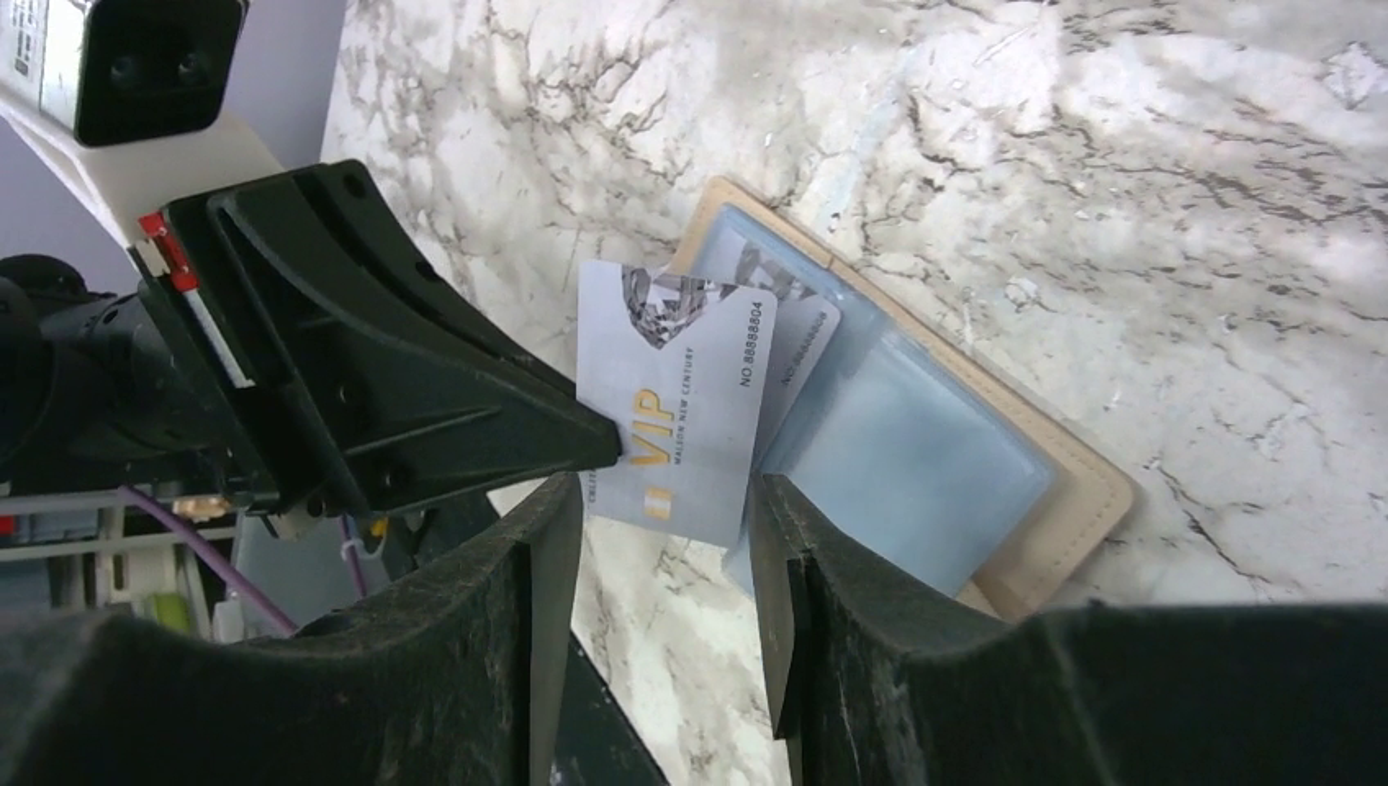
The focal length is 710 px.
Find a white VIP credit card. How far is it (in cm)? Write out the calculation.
Position in the image: (676, 331)
Edge pixels: (576, 389), (757, 420)
Apparent span = √((757 − 576)² + (420 − 389)²) = 184 px
Actual span ≈ 5.3 cm
Distance from the camera = focal length × actual span ÷ apparent span = 710 × 5.3 ÷ 184 = 20.5 cm
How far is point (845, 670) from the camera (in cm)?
6.6
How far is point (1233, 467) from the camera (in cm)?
14.1
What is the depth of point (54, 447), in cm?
23.1
